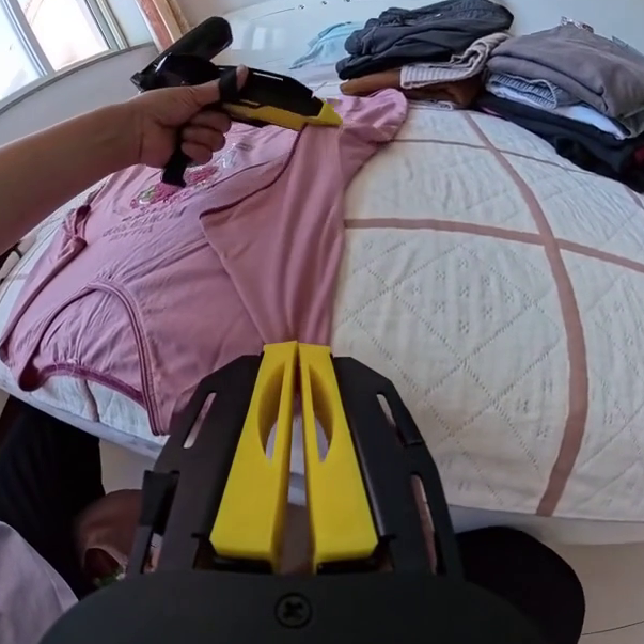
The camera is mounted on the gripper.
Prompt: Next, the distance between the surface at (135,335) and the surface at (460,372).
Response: approx. 229 millimetres

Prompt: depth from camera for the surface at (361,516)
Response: approx. 59 millimetres

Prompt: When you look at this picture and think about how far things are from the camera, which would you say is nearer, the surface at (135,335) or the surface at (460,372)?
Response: the surface at (460,372)

